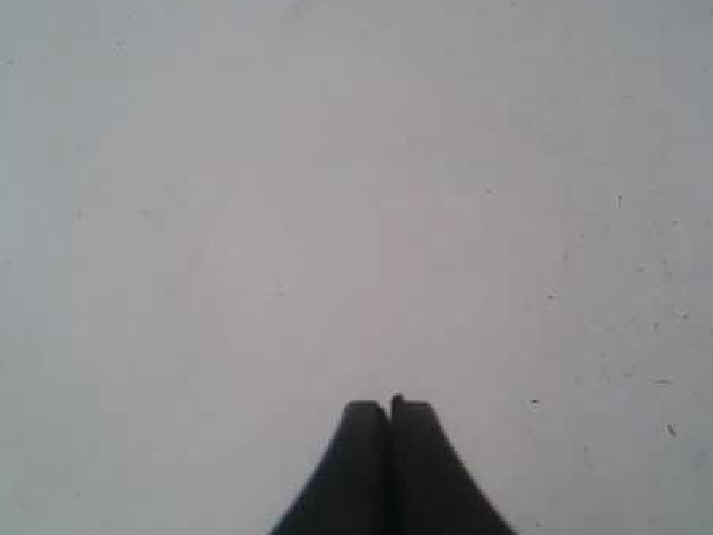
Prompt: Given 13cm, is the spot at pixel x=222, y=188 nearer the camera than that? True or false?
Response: False

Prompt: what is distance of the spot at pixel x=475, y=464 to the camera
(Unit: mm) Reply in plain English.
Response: The z-distance from the camera to the spot at pixel x=475, y=464 is 247mm.

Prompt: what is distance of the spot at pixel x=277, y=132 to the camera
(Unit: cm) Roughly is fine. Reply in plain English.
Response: The distance between the lens and the spot at pixel x=277, y=132 is 35cm.

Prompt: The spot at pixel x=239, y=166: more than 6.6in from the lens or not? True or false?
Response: True

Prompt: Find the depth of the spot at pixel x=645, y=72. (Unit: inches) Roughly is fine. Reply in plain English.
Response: Looking through the camera, the spot at pixel x=645, y=72 is about 13in away.

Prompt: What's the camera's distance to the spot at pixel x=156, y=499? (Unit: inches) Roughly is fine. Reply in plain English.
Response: The distance from the camera to the spot at pixel x=156, y=499 is 10in.

